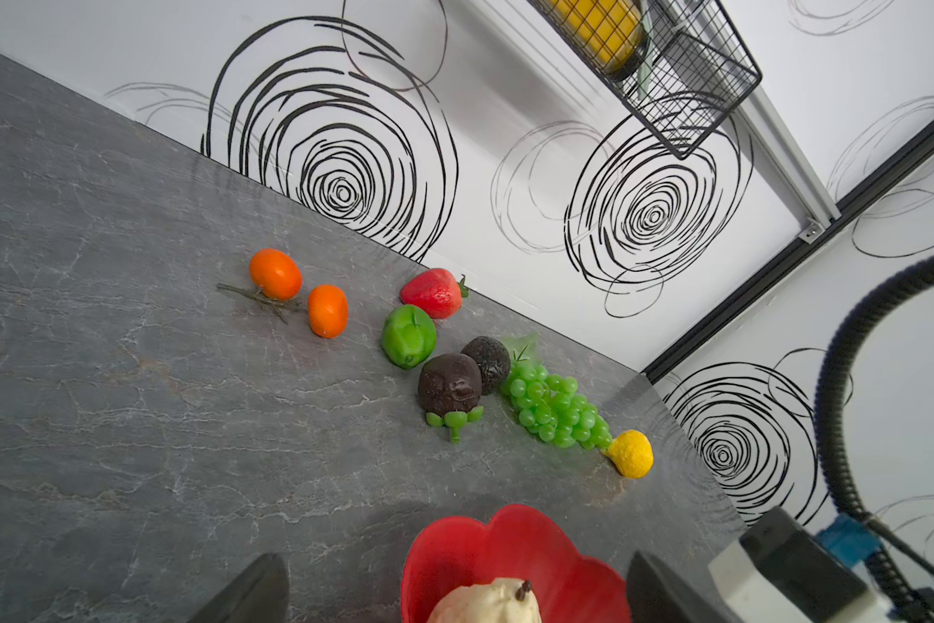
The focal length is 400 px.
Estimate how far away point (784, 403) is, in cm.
72.9
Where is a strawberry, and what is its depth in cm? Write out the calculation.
Location: (433, 291)
Edge pixels: (413, 278), (461, 303)
Size in the image = √((461 − 413)² + (303 − 278)²) = 54 px
Actual size ≈ 6.3 cm
Depth = focal length × actual size ÷ size in the image = 400 × 6.3 ÷ 54 = 46.7 cm
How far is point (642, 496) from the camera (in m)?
0.525
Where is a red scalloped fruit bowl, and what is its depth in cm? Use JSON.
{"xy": [460, 553], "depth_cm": 25.2}
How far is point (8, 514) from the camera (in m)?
0.174
